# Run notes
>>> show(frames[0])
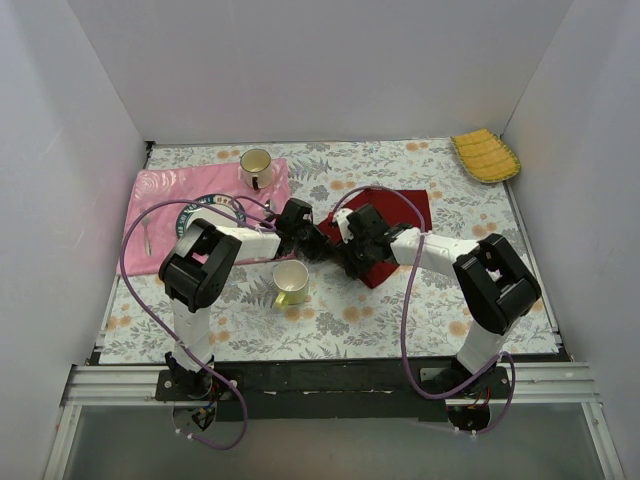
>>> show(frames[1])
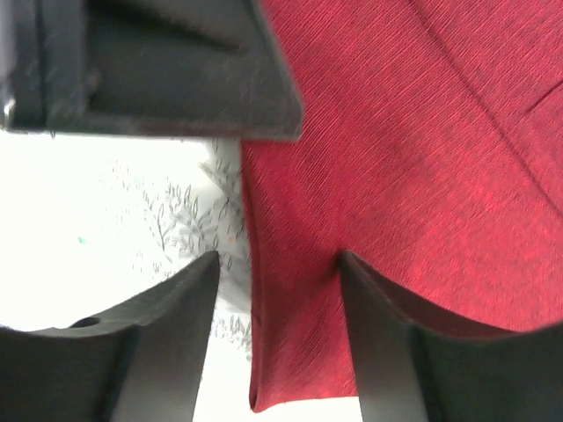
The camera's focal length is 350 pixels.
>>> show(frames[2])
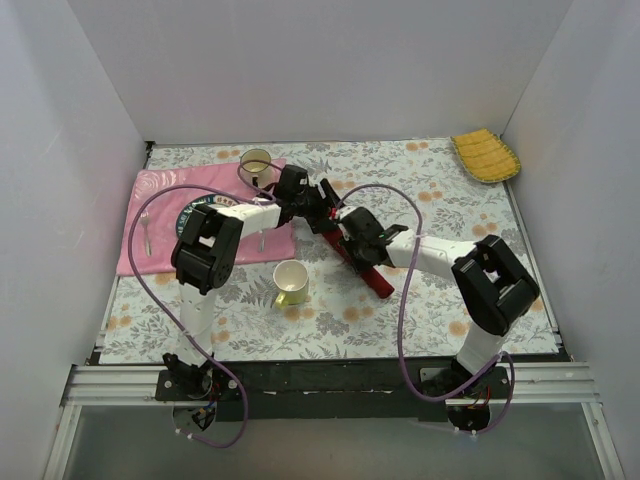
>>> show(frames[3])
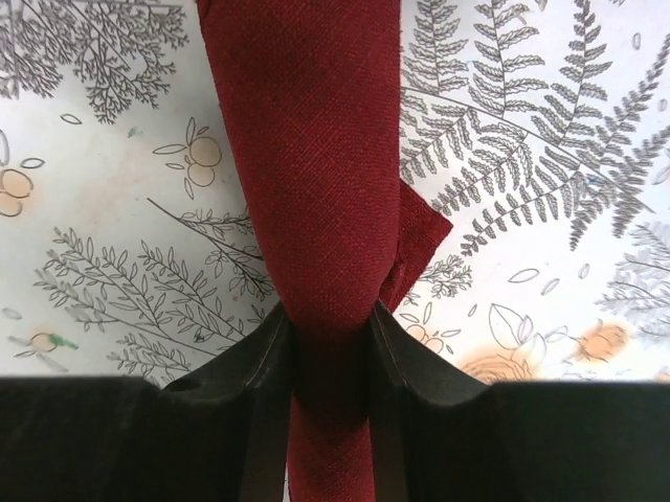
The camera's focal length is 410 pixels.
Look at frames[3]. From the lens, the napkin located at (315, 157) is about 103 millimeters away.
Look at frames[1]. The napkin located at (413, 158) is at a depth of 138 millimeters.
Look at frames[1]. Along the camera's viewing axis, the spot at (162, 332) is 80 millimeters out.
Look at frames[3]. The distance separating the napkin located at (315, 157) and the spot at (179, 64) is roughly 59 millimeters.
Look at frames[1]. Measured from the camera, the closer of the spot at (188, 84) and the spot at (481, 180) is the spot at (188, 84).
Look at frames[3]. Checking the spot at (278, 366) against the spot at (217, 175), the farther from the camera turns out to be the spot at (217, 175).
